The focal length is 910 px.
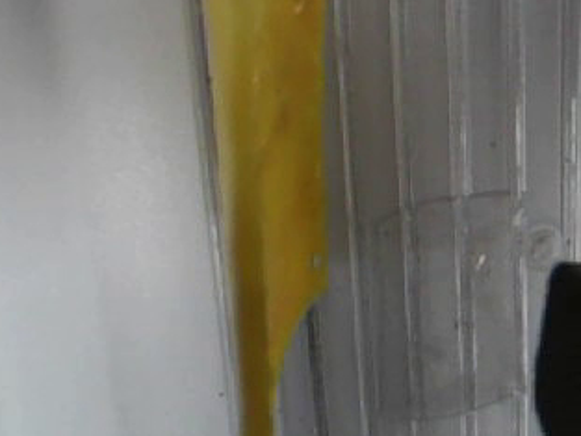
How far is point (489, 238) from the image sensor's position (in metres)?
0.199

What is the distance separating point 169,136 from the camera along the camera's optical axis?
0.183 m

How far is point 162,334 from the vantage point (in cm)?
20.1

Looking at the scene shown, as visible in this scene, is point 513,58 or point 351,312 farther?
point 351,312

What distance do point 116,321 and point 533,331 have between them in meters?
0.091

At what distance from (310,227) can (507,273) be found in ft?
0.150

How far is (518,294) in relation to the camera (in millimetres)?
205

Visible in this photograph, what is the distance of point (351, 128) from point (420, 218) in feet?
0.082

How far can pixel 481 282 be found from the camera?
8.00 inches

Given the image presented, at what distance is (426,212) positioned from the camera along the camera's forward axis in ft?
0.642

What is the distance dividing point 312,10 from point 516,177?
0.057 meters

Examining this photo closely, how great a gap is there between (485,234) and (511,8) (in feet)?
0.160

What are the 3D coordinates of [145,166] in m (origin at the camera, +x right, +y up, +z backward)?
(-0.029, 0.010, -0.185)

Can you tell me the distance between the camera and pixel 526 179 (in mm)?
194

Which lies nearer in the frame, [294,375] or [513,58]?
[513,58]

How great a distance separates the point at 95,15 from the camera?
172 millimetres

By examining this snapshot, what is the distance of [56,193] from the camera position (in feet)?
0.611

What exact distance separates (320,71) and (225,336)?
62 millimetres

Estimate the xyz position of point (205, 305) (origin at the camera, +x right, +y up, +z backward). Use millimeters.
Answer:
(-18, -18, -199)

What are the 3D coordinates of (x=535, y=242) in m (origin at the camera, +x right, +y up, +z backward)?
(0.052, -0.005, -0.200)
